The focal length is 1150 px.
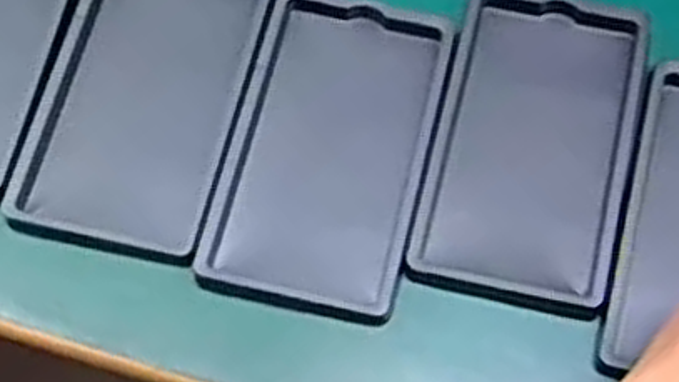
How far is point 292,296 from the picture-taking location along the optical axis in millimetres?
518

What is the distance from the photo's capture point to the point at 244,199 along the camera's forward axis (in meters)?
0.55

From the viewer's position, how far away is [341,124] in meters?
0.57

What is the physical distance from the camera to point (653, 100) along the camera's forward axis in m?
0.56

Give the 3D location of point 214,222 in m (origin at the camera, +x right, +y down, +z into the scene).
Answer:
(-0.058, 0.015, 0.538)

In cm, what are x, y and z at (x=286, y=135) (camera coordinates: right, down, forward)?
(-2.6, -2.7, 56.6)

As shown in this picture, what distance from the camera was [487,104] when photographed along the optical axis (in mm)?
570

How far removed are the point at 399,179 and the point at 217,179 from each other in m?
0.09

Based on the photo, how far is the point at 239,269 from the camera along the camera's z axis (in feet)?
1.73

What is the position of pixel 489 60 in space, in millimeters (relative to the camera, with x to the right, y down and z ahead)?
(76, -66, 579)

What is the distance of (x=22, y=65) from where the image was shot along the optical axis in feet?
1.89

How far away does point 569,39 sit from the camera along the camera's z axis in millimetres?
580

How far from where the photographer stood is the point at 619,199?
21.31 inches

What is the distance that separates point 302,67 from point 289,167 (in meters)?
0.06
